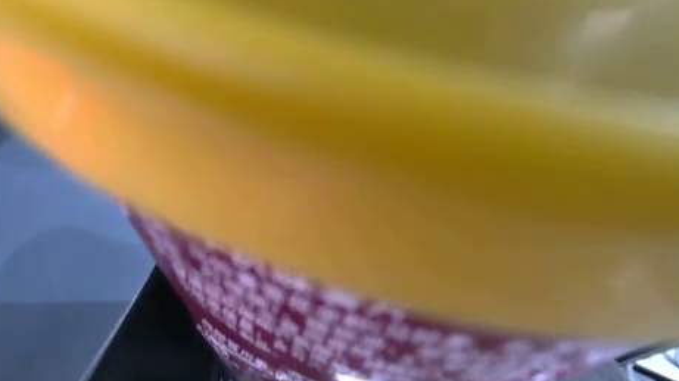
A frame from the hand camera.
Taking depth into account, what's the distance between pixel x=134, y=246 and pixel x=13, y=339? Use centimetres. Just the number.
8.0
Report the depth value at pixel x=40, y=174. Use centimetres. Just the number.
29.1
I want the depth gap: how far behind pixel x=13, y=339 is pixel x=31, y=181? Use centimetres. Just the number.
5.8
Find the distance between pixel x=64, y=191 and pixel x=0, y=305. Use centimetres. Just the number.
8.0
Give the depth of pixel x=46, y=209 relative to the camera. Use centimetres. Just the number.
27.8
Can you tell how far pixel x=0, y=305 is from the camera? Use centimetres. Just the number.
23.5
